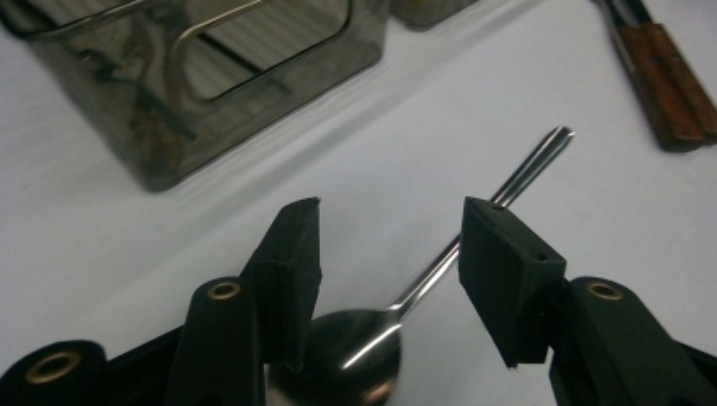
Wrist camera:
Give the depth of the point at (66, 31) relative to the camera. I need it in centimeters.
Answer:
The point at (66, 31) sits about 10.0cm away.
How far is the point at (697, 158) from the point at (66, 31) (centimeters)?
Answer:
Just about 26.7cm.
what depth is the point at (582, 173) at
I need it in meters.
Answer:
Its depth is about 0.176m.
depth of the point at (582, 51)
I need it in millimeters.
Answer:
The depth is 229mm.
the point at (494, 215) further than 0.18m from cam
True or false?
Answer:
false
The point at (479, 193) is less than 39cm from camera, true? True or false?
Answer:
true
